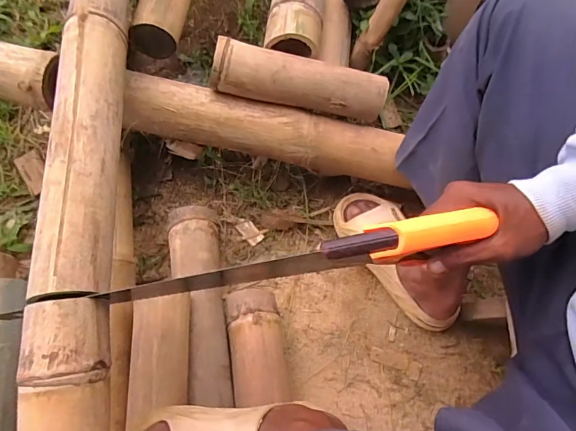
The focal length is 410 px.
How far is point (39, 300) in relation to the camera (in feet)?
1.27

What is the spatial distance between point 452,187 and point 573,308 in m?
0.14

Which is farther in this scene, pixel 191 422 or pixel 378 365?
pixel 378 365

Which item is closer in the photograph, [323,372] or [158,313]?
[158,313]

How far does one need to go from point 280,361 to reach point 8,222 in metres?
0.52

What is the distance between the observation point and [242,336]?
1.904 feet

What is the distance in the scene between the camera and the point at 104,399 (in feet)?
1.28

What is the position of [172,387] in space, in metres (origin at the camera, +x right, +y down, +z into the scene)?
(-0.142, 0.211, 0.505)

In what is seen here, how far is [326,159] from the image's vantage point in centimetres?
66.2

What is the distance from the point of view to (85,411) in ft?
1.22

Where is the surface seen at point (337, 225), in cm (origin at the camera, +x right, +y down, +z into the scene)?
(8.5, 1.8, 71.8)

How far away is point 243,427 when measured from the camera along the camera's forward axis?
450 mm

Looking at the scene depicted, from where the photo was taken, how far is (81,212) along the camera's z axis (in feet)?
1.41

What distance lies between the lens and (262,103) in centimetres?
64.3

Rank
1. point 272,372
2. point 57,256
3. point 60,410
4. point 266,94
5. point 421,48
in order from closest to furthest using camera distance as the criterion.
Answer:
point 60,410, point 57,256, point 272,372, point 266,94, point 421,48

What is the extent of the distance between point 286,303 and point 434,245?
1.251 feet

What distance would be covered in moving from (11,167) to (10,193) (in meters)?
0.05

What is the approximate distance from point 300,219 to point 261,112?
19.6 cm

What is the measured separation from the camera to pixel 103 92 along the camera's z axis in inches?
19.49

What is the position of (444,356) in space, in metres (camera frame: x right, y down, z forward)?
(0.251, 0.227, 0.661)

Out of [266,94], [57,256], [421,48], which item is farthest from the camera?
[421,48]

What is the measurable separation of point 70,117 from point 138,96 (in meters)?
0.16

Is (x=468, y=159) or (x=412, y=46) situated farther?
(x=412, y=46)
